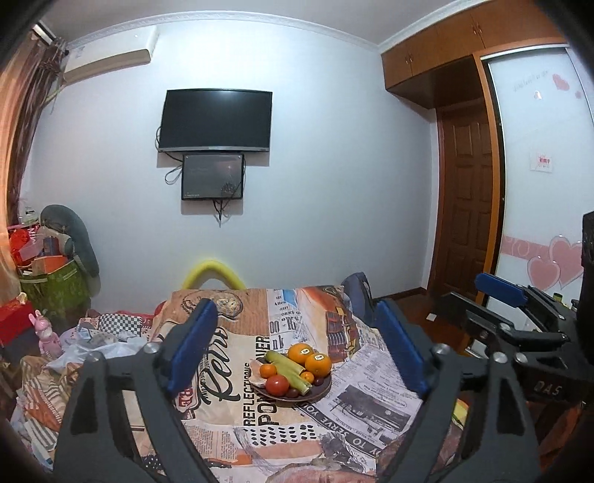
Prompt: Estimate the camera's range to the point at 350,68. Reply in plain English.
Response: The point at 350,68 is at a depth of 4.9 feet.

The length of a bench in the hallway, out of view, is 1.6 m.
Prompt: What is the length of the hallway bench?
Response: The hallway bench is 1.6 m long.

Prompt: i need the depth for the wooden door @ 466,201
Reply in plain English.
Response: The camera sees the wooden door @ 466,201 at a depth of 5.4 feet.

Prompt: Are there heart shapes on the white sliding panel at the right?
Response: Yes, the white panel has pink hearts on it.

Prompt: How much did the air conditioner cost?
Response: Can't tell from the photo.

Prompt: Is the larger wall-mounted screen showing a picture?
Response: No, the larger screen is dark.

